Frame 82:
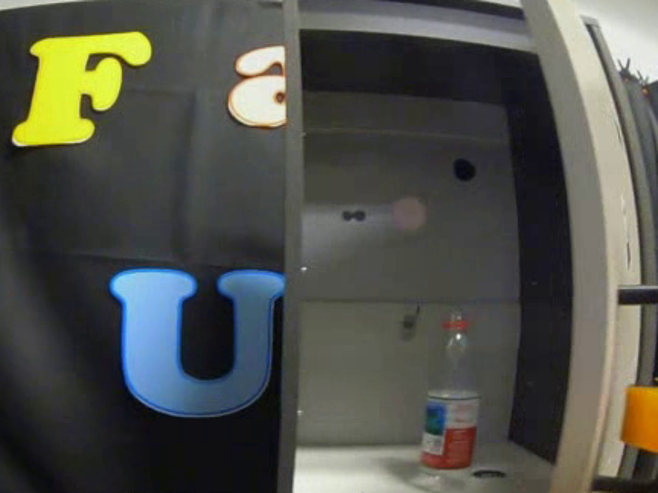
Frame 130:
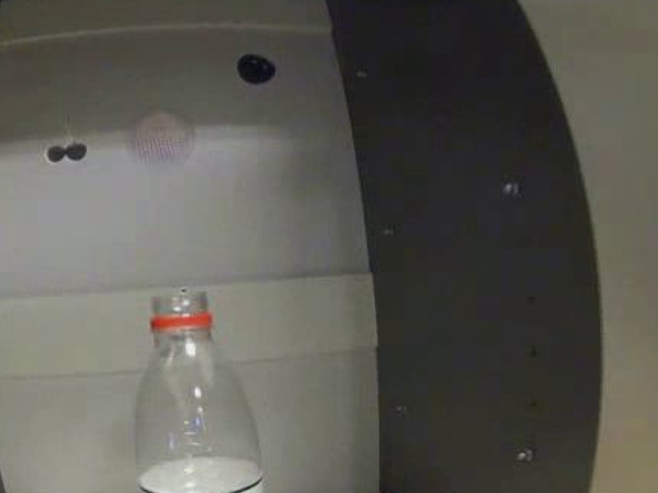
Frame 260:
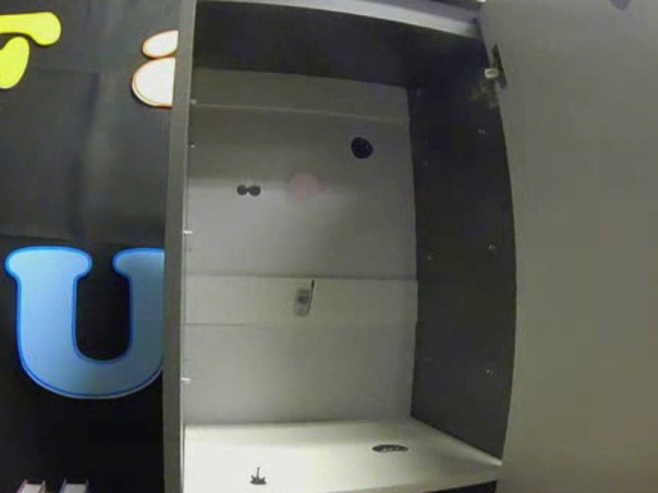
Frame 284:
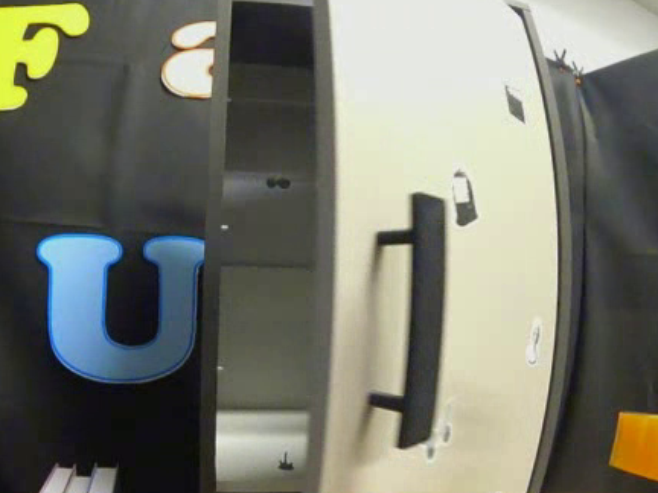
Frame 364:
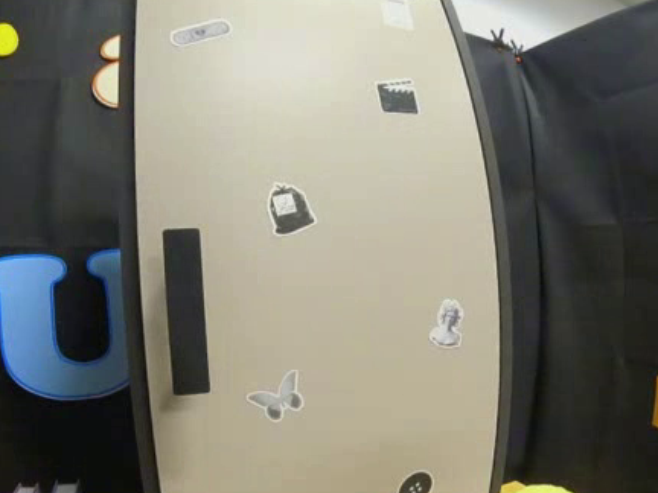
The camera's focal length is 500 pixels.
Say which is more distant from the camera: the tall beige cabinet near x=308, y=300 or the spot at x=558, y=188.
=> The spot at x=558, y=188.
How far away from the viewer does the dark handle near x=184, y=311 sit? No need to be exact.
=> 0.38 metres.
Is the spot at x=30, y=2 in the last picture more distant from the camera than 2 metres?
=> No.
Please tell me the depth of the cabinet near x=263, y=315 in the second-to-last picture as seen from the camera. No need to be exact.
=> 0.71 metres.
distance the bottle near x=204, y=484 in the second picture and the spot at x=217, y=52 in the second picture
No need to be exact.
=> 0.43 metres.
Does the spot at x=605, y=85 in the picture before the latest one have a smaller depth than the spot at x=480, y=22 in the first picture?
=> No.
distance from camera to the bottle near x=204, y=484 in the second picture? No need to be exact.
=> 0.19 metres.
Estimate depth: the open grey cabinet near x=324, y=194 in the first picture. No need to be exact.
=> 0.73 metres.
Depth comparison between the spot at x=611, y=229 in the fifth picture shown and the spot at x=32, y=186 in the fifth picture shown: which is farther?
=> The spot at x=611, y=229 in the fifth picture shown.
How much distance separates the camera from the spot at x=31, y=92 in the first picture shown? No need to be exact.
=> 0.86 metres.
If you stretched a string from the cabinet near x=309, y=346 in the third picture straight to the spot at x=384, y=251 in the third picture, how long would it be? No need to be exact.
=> 0.20 metres.
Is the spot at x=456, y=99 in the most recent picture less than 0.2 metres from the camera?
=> No.
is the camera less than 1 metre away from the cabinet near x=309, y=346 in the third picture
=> Yes.
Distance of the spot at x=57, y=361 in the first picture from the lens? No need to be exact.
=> 0.77 metres.
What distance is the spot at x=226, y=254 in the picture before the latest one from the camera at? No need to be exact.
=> 0.71 metres.
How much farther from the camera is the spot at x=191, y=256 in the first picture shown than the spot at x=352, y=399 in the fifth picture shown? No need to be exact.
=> 0.43 metres.
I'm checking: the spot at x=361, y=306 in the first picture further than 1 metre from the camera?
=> No.
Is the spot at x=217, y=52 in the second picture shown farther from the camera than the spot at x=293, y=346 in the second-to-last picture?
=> No.
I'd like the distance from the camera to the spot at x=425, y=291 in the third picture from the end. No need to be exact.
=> 0.74 metres.
